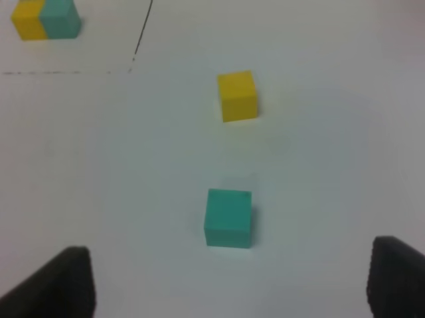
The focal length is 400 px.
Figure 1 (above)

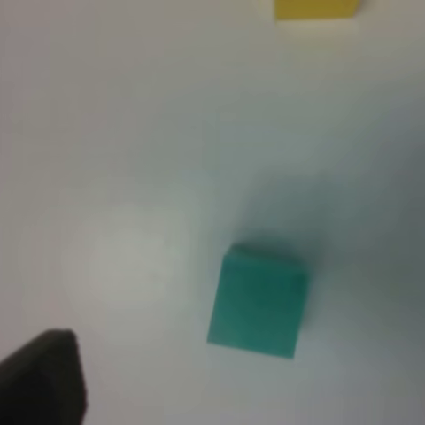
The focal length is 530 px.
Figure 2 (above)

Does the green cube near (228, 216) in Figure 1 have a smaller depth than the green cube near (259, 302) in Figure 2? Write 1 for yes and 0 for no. 0
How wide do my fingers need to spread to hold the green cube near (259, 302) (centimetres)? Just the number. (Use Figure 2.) 4.0
